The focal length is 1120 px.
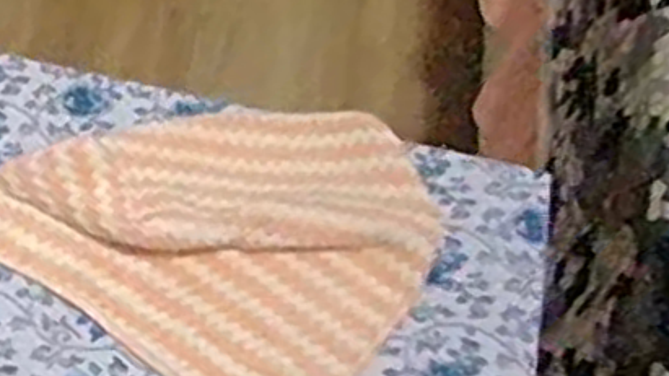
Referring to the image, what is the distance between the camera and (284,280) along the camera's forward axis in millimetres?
605

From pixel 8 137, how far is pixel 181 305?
145 millimetres

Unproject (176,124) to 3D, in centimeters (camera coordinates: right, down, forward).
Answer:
(-9.1, -3.7, 63.6)

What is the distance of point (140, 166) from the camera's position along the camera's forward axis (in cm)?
61.4

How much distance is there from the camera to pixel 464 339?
0.61m

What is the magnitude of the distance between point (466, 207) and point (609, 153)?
9.60 inches

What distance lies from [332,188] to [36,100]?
0.18 metres

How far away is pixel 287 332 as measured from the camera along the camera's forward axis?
0.59 m

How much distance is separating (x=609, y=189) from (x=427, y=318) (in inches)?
11.35

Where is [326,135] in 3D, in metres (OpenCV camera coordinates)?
(-0.005, -0.031, 0.659)

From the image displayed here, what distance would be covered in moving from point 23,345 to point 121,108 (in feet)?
0.52

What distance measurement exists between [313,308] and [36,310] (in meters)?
0.15

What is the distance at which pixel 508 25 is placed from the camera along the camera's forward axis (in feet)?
3.78

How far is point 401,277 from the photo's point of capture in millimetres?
616

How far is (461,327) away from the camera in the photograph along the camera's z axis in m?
0.62

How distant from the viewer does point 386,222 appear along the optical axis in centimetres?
61.3

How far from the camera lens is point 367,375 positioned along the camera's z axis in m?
0.59

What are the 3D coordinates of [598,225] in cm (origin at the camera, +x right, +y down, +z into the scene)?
(19.2, 2.8, 85.4)
